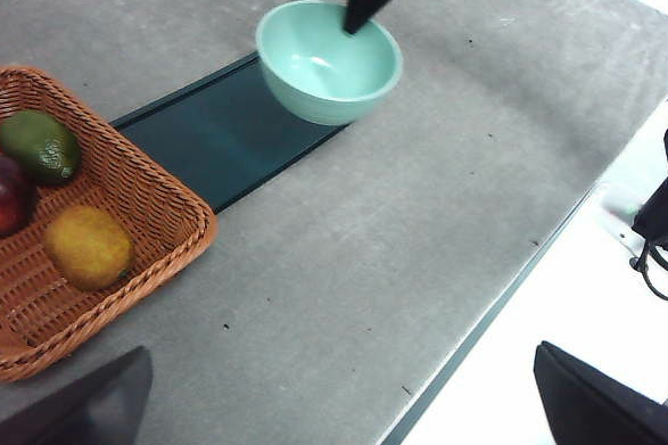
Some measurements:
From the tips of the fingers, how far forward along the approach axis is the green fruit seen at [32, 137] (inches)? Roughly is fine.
around 14 in
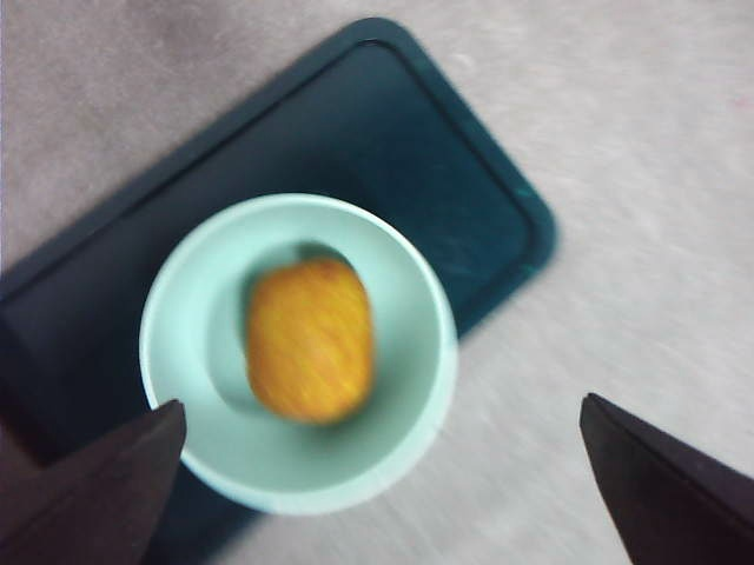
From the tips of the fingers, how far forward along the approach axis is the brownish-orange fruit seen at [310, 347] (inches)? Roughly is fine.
around 4 in
